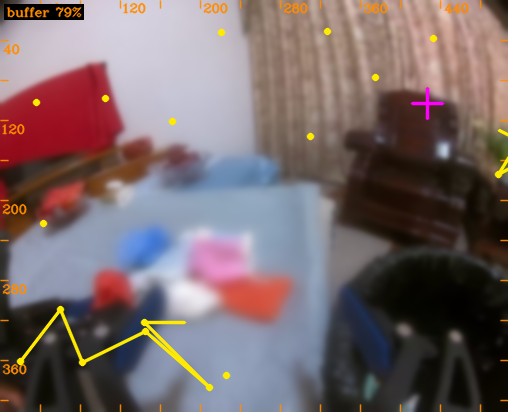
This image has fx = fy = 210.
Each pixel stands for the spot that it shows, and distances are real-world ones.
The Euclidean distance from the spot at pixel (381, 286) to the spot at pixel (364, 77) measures 2.00 m.
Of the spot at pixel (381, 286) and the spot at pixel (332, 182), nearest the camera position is the spot at pixel (381, 286).
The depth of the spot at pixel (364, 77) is 1.50 m.
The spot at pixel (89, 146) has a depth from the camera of 1.05 m.
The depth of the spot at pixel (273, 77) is 2.18 m.
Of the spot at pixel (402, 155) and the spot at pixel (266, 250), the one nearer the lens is the spot at pixel (266, 250).
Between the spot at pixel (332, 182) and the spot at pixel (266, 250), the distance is 2.05 m.
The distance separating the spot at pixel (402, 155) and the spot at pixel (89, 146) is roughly 2.24 m.
